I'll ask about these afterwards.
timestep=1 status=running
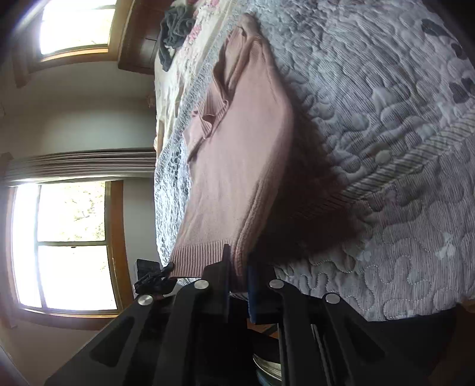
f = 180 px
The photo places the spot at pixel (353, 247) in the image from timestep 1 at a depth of 13.9 cm.
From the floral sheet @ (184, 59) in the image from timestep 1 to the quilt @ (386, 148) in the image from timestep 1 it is 107.7 cm.
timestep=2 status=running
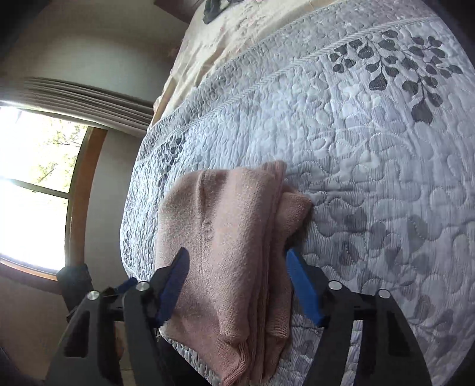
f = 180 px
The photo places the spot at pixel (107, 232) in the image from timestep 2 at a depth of 113.7 cm.
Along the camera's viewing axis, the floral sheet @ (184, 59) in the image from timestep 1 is 75.6 cm out.
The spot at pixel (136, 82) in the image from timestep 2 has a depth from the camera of 116.6 cm.
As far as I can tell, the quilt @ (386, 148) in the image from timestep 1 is 10.8 cm from the camera.
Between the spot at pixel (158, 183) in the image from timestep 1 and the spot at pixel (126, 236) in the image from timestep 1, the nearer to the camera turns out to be the spot at pixel (158, 183) in the image from timestep 1.
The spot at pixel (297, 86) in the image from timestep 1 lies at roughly 18.3 cm from the camera.
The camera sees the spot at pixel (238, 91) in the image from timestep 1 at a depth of 31.1 cm.
